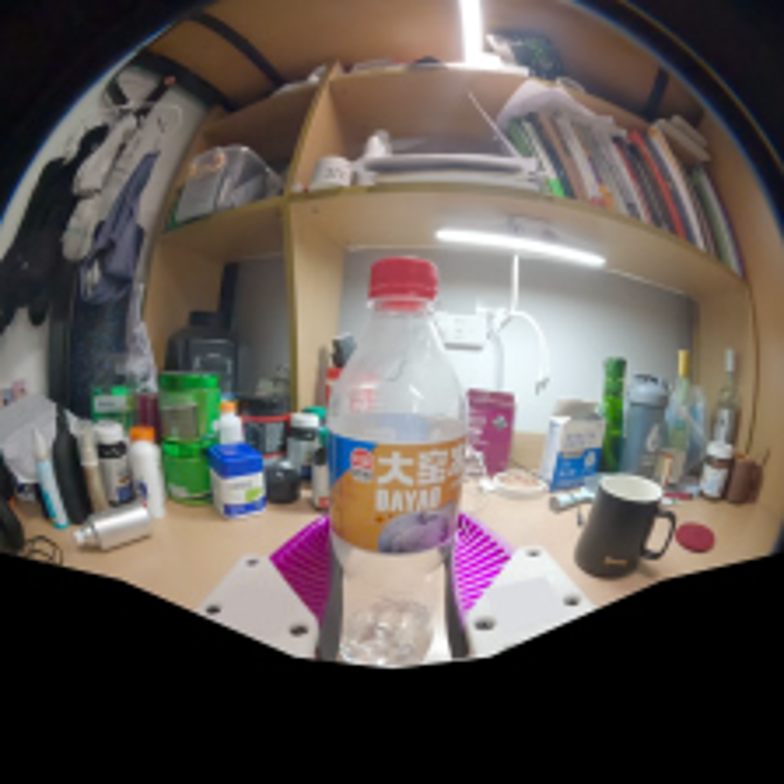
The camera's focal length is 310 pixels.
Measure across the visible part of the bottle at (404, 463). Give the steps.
True span ≈ 4.3 cm
Edges: (330, 463), (460, 463)
Span in the image = 460 - 330 = 130 px
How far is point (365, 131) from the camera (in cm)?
56.1
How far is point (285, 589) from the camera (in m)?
0.07
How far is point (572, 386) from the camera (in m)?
0.71
